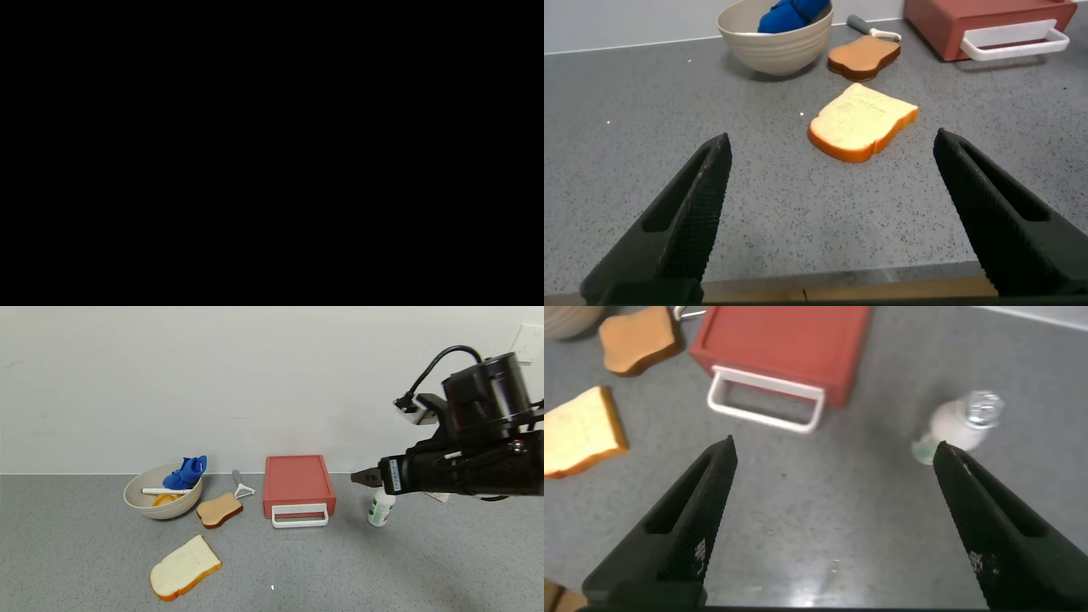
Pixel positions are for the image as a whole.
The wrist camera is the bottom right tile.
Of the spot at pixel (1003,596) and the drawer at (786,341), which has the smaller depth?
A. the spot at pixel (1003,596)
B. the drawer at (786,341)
A. the spot at pixel (1003,596)
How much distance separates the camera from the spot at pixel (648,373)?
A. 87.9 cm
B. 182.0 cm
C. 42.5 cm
C. 42.5 cm
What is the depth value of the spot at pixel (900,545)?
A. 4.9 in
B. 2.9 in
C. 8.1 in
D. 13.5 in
D. 13.5 in
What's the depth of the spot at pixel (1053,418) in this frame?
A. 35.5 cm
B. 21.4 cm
A. 35.5 cm
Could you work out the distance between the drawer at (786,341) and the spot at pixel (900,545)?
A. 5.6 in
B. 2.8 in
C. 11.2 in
C. 11.2 in
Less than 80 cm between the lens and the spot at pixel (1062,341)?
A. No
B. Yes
B. Yes
